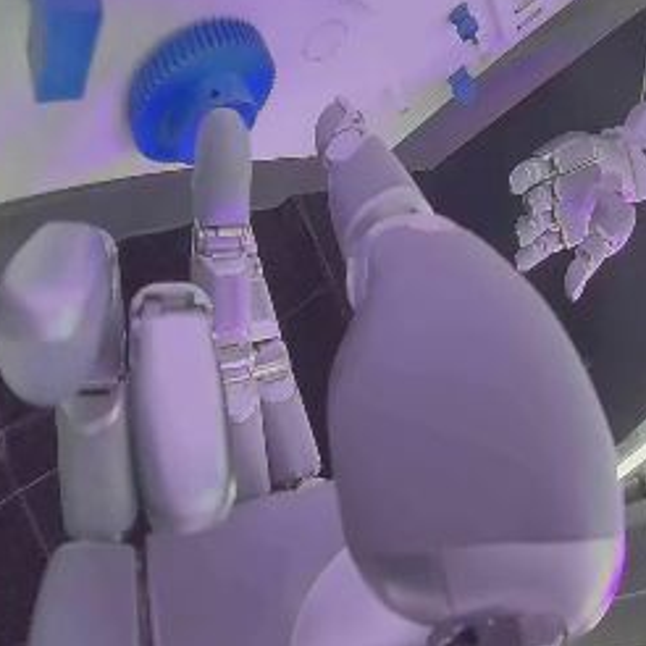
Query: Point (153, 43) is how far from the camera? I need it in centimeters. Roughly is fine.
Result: around 10cm
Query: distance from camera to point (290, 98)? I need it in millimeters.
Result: around 179mm
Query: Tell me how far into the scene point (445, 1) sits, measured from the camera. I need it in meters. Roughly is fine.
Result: around 0.16m
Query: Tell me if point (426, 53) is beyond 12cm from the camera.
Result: yes
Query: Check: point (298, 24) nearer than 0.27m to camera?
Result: yes
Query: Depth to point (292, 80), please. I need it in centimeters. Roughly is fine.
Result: around 16cm
